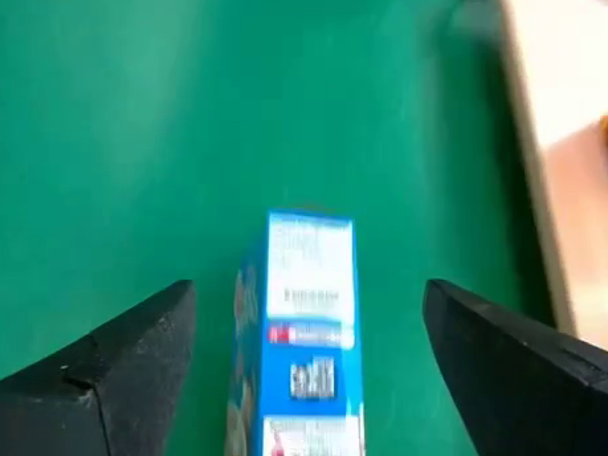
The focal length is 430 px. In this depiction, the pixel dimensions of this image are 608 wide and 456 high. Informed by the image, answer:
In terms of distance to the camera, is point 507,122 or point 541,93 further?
point 507,122

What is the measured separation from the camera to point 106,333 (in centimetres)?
7.3

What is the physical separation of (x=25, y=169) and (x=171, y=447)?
16.1 centimetres

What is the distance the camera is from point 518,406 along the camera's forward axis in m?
0.075

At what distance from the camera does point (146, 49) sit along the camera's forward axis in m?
0.270

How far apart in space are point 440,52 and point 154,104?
0.239 m

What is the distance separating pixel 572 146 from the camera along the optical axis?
0.307 meters

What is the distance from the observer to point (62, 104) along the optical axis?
239 mm

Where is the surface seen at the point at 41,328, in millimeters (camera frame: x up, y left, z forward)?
(-48, 125, 197)

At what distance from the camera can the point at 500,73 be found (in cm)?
37.6

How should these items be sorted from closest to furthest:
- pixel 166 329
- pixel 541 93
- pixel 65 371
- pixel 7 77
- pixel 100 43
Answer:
pixel 65 371 → pixel 166 329 → pixel 7 77 → pixel 100 43 → pixel 541 93

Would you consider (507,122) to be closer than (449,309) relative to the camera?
No

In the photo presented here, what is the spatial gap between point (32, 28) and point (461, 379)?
294mm

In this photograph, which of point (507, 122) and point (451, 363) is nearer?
point (451, 363)

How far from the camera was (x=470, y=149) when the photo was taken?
334 millimetres

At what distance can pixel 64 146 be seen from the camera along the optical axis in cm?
23.1

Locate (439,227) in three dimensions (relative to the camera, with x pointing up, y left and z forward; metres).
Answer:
(0.000, -0.091, 0.298)

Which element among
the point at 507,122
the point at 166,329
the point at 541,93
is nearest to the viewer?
the point at 166,329

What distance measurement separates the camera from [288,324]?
0.166 m

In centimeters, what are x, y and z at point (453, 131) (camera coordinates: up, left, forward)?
(7.3, -11.3, 33.5)

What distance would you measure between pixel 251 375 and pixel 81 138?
165 millimetres

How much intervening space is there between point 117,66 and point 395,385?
0.252 m

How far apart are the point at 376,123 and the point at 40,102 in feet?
0.706
